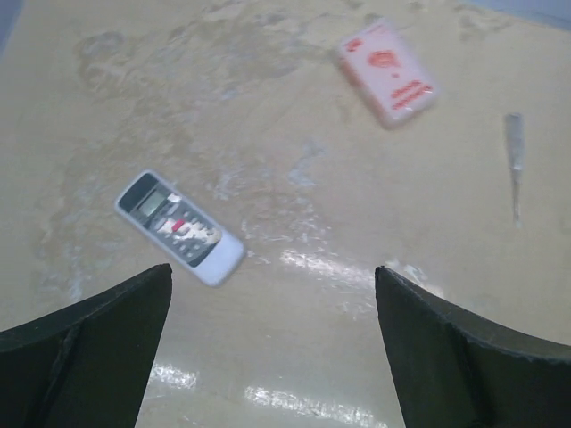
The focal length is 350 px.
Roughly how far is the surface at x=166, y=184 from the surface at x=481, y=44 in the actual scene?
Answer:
41.9 centimeters.
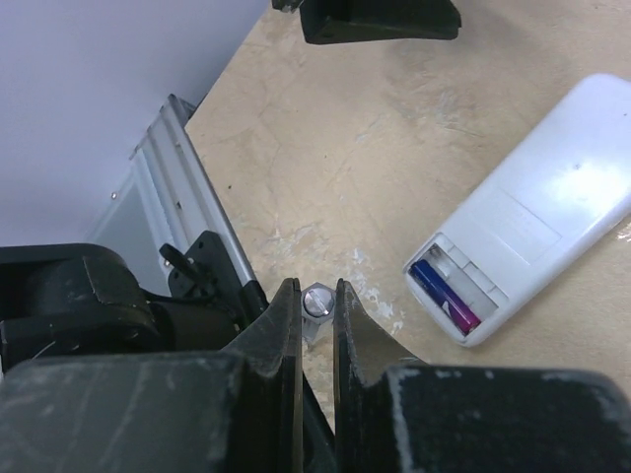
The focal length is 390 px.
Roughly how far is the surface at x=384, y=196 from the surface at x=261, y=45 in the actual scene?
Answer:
21.1 centimeters.
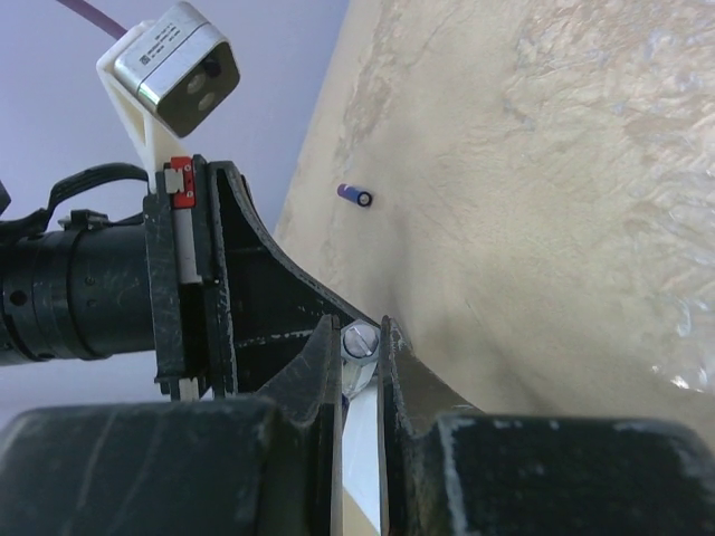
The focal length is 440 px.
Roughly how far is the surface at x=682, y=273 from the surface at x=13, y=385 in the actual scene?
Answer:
71.4 centimeters.
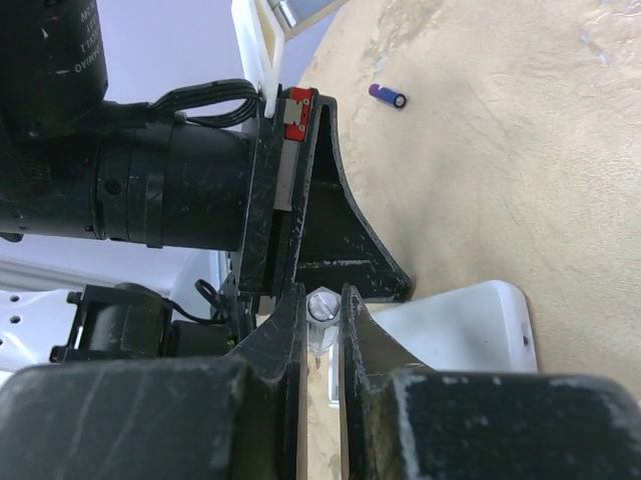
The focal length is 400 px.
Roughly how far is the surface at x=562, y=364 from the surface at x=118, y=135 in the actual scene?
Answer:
19.4 centimeters.
